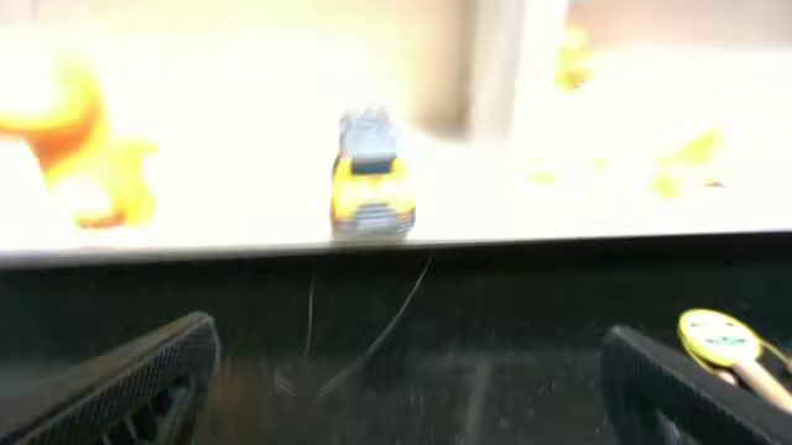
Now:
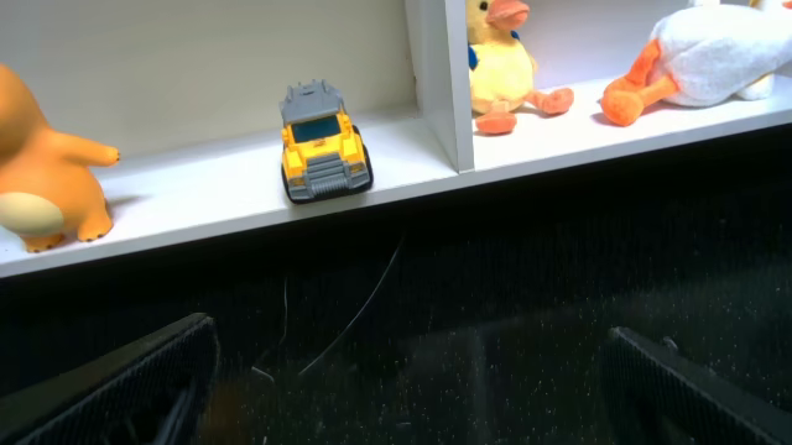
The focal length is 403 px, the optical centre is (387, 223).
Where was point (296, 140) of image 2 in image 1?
[352, 173]
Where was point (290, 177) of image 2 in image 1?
[339, 214]
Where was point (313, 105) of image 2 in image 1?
[372, 141]
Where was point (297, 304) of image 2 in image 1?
[321, 320]
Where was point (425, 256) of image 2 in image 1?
[448, 289]
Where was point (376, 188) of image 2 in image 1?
[414, 230]
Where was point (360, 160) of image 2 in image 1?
[407, 209]
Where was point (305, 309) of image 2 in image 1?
[328, 327]
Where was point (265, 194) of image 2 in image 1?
[307, 216]
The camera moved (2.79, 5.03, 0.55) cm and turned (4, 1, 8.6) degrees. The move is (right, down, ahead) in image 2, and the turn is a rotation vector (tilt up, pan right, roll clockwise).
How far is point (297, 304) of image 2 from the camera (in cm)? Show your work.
Match in image 1: (321, 320)
Lens distortion: small
Without the rotation = (321, 320) rotated by (-4, -1, -8.6) degrees = (330, 360)
Parallax in y = 360 - 304 = 56 px
Pixels from centre = 360 - 223 = 137 px
Depth = (focal length * move down - pixels from centre * move ahead) / parallax = (403 * 5.03 - 137 * 0.55) / 56 = (2027.09 - 75.35) / 56 = 1951.74 / 56 = 34.9 cm
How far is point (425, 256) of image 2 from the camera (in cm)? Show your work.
Match in image 1: (448, 289)
Lens distortion: small
Without the rotation = (448, 289) rotated by (-4, -1, -8.6) degrees = (453, 308)
Parallax in y = 308 - 256 = 52 px
Pixels from centre = 308 - 223 = 85 px
Depth = (focal length * move down - pixels from centre * move ahead) / parallax = (403 * 5.03 - 85 * 0.55) / 52 = (2027.09 - 46.75) / 52 = 1980.34 / 52 = 38.1 cm
